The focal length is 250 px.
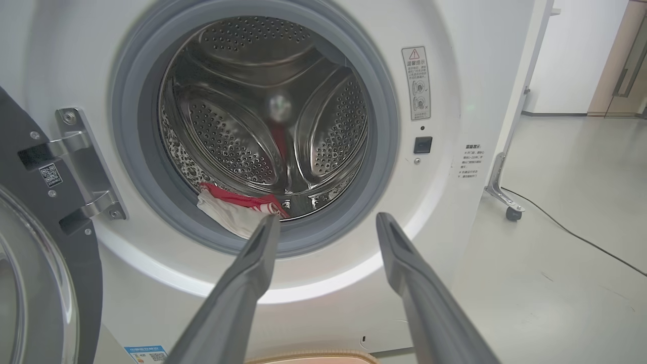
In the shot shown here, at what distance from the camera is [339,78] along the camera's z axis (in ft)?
1.819

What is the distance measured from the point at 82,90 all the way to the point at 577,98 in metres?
3.322

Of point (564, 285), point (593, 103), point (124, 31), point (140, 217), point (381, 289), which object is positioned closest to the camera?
point (124, 31)

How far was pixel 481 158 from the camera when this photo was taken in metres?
0.306

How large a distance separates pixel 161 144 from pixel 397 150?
0.307 m

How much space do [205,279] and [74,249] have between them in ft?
0.540

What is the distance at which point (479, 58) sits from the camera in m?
0.245

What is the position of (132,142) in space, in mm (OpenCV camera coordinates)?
(-219, -59, 272)

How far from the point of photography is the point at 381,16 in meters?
0.226

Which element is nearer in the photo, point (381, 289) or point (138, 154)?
point (138, 154)

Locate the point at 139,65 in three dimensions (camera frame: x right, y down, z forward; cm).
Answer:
(-18.6, -13.0, 23.7)

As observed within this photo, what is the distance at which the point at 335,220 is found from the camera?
350 millimetres

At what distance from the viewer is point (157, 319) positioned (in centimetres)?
37.5

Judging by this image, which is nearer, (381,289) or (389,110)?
(389,110)

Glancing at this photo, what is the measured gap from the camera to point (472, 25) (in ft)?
0.750

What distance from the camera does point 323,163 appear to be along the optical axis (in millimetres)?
673

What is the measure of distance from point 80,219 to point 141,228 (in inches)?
2.48

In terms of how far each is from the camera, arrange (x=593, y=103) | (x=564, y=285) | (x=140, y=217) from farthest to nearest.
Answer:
1. (x=593, y=103)
2. (x=564, y=285)
3. (x=140, y=217)

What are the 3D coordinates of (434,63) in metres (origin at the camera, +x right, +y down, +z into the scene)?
(0.113, -0.136, 0.251)

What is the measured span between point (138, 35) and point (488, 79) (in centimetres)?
35.6

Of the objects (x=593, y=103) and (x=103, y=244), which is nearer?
(x=103, y=244)

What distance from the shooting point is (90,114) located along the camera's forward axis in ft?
0.827

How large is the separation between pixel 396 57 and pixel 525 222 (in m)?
1.026
